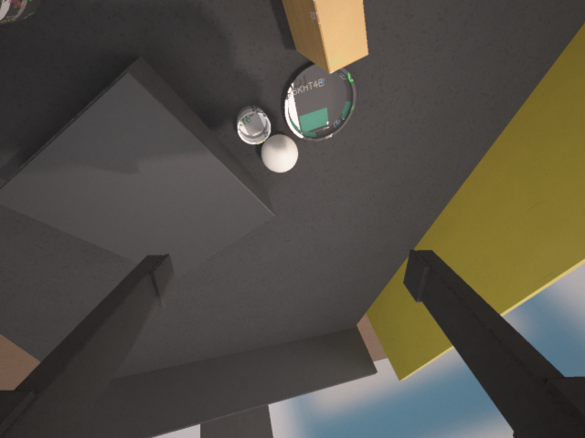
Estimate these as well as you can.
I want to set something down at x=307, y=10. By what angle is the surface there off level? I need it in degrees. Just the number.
90

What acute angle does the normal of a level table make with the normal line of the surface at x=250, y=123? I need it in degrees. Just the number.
0

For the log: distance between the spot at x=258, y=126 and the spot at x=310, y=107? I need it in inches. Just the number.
2.3

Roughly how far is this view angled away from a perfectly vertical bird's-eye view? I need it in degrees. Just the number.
46

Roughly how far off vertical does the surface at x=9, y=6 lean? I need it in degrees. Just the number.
0

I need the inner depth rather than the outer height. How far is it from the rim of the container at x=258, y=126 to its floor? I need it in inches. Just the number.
0.6

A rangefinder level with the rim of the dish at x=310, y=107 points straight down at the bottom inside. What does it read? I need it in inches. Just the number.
0.4

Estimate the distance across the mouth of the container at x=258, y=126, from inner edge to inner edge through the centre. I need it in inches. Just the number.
1.2

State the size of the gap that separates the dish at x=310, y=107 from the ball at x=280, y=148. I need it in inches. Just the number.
0.3

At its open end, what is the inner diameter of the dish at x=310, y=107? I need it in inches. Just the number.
2.8

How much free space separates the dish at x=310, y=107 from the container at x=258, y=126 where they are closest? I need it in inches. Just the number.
0.7

